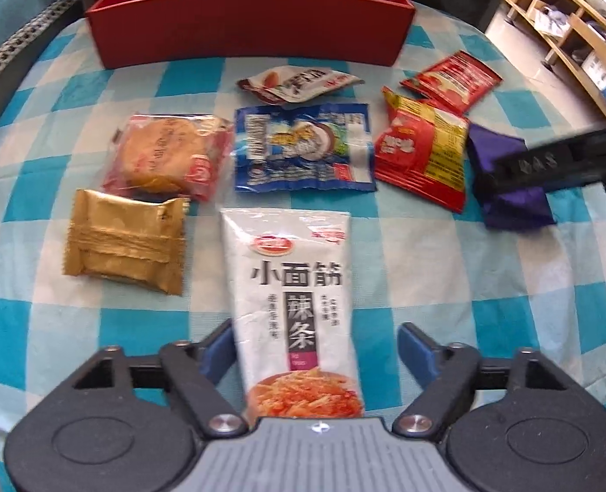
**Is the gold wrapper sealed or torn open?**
It looks sealed.

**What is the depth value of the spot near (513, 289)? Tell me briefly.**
Estimated at 18.6 centimetres.

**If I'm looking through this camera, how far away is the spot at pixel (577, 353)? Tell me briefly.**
Looks like 17.0 centimetres.

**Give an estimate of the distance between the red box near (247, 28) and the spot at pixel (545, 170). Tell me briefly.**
Straight line: 24.2 centimetres.

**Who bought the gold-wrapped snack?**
The photo can't show that.

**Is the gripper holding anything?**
No, it doesn't seem to be gripping anything.

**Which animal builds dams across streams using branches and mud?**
A beaver.

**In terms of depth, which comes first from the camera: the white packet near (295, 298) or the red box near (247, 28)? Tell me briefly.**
The white packet, I think.

